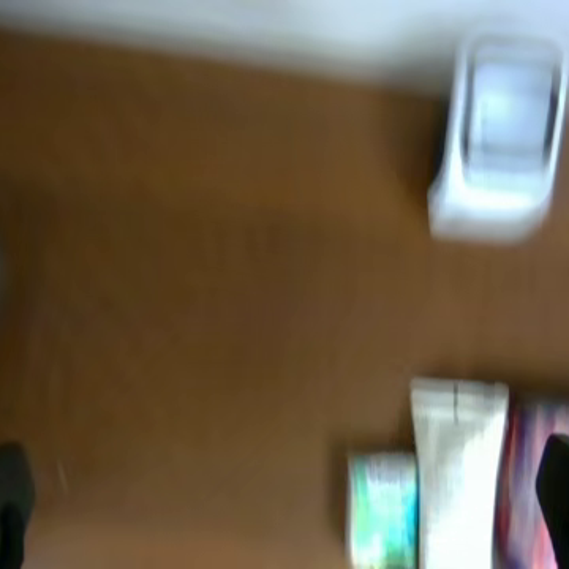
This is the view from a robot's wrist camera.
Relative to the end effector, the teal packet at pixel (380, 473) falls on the right.
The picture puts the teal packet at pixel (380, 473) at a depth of 39.8 centimetres.
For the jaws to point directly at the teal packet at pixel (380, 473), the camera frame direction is down.
